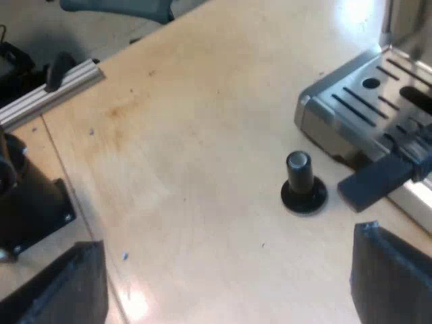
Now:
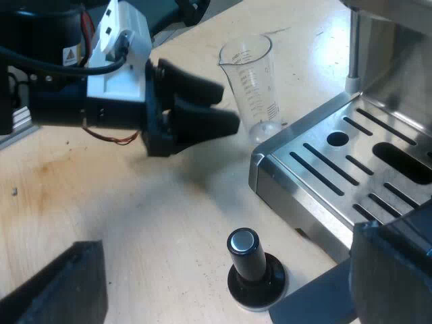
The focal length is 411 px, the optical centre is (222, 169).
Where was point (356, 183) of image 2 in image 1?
[386, 117]
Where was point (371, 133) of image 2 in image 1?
[398, 79]
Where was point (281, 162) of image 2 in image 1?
[324, 102]
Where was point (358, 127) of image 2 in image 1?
[388, 73]
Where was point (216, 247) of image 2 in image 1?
[268, 172]
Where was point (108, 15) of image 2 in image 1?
out of view
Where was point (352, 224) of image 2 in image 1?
[383, 147]
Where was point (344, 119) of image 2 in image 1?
[377, 67]
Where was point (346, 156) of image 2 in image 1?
[378, 97]
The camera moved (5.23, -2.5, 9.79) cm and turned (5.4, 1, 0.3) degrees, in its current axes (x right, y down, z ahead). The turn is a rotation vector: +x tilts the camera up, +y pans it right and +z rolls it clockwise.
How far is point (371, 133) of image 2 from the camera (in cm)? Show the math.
In image 1: (398, 79)
Lens distortion: small
With the camera's turn undone = (398, 79) rotated by (-5.4, -1, -0.3) degrees = (386, 119)
Shift in x = 386 - 371 = 15 px
Pixels from centre = 386 - 222 = 164 px
Depth = (focal length × move right - pixels from centre × move ahead) / shift = (411 × 5.23 - 164 × 9.79) / 15 = (2149.53 - 1605.56) / 15 = 543.97 / 15 = 36.3 cm
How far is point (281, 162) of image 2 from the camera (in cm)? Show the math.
In image 1: (324, 102)
Lens distortion: small
With the camera's turn undone = (324, 102) rotated by (-5.4, -1, -0.3) degrees = (315, 141)
Shift in x = 315 - 281 = 34 px
Pixels from centre = 315 - 222 = 93 px
Depth = (focal length × move right - pixels from centre × move ahead) / shift = (411 × 5.23 - 93 × 9.79) / 34 = (2149.53 - 910.47) / 34 = 1239.06 / 34 = 36.4 cm
